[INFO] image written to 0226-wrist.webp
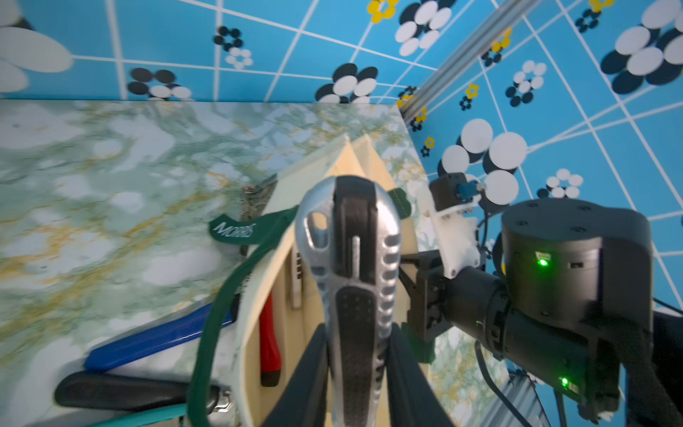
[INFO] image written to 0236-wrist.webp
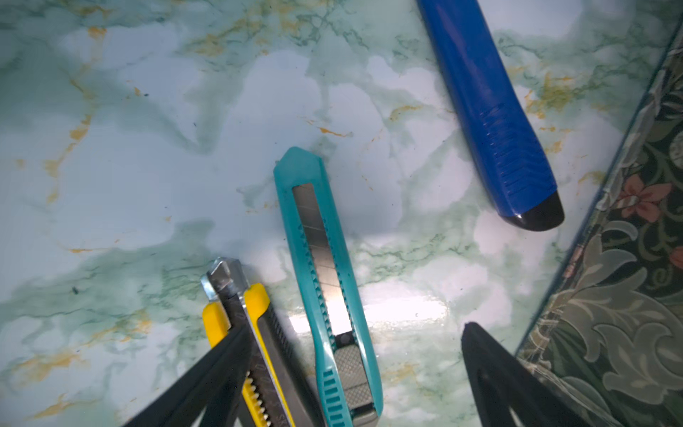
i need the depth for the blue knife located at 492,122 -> 12.2 cm
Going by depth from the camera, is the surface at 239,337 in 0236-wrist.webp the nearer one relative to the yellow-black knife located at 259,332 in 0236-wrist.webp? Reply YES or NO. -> YES
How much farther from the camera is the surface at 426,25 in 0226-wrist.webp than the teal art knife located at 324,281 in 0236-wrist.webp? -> 33.7 cm
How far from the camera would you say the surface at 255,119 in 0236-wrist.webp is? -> 11.4 cm
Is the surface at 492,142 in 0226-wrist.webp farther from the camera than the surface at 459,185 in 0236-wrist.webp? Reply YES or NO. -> YES
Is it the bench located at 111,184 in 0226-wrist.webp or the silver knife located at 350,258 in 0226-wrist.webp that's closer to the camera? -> the silver knife
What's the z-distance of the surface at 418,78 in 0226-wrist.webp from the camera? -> 60.9 cm
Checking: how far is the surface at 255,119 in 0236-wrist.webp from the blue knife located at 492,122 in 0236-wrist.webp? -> 11.7 cm
